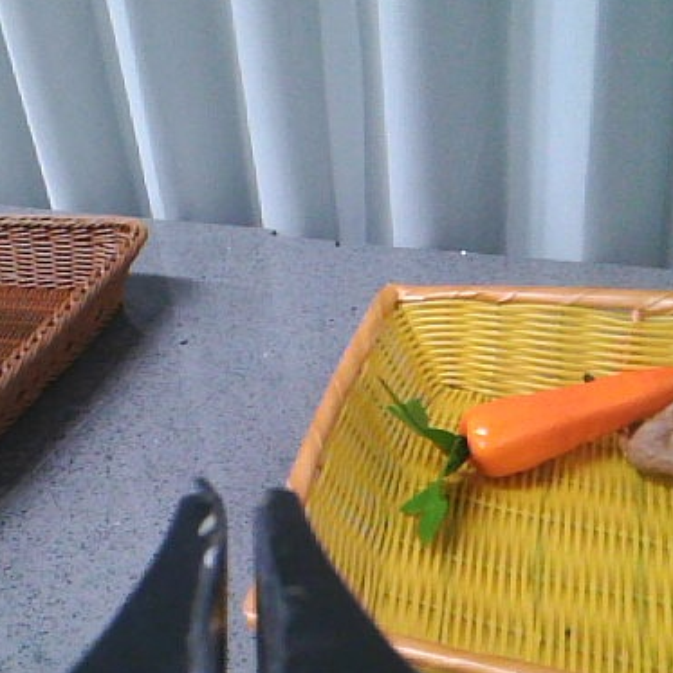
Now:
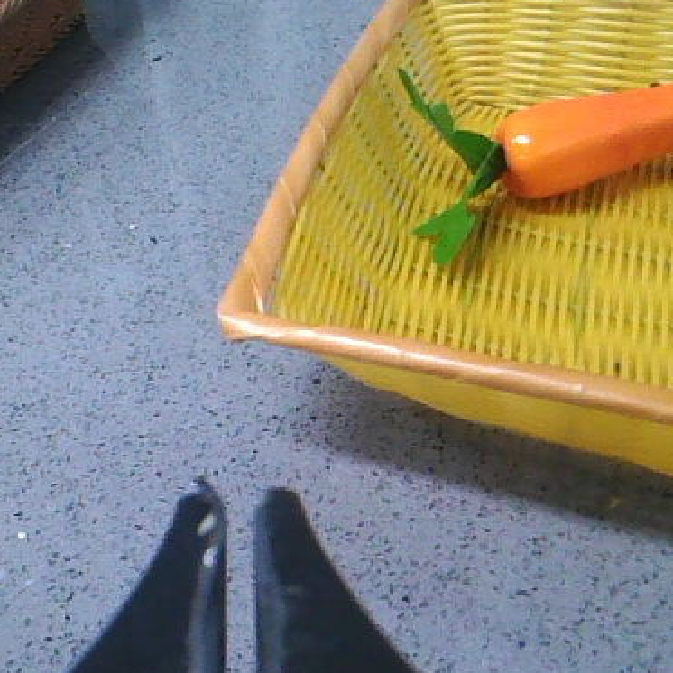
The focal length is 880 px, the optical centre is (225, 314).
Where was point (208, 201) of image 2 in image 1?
[231, 477]
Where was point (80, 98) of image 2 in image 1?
[121, 381]
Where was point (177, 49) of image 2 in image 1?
[200, 333]
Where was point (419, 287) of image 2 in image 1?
[407, 561]
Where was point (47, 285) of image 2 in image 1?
[102, 563]
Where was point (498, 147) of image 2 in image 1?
[462, 438]
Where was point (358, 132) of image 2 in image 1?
[349, 430]
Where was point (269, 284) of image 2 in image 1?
hidden
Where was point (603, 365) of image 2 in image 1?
[556, 630]
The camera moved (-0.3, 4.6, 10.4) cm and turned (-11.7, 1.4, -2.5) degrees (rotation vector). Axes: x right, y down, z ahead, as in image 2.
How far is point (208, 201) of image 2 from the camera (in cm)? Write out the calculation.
In image 1: (231, 477)
Lens distortion: small
Corrected for the turn = (231, 477) rotated by (11.7, -1.4, 2.5) degrees = (206, 295)
Parallax in y = 295 − 201 = 94 px
Pixels from centre = 295 − 314 = -19 px
Depth = (focal length × move down − pixels from centre × move ahead) ÷ parallax = (880 × 4.6 − (-19) × 10.4) ÷ 94 = (4048 − (-197.6)) ÷ 94 = 4245.6 ÷ 94 = 45.2 cm
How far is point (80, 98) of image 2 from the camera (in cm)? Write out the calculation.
In image 1: (121, 381)
Lens distortion: small
Corrected for the turn = (121, 381) rotated by (11.7, -1.4, 2.5) degrees = (99, 195)
Parallax in y = 195 − 98 = 97 px
Pixels from centre = 195 − 314 = -119 px
Depth = (focal length × move down − pixels from centre × move ahead) ÷ parallax = (880 × 4.6 − (-119) × 10.4) ÷ 97 = (4048 − (-1237.6)) ÷ 97 = 5285.6 ÷ 97 = 54.5 cm
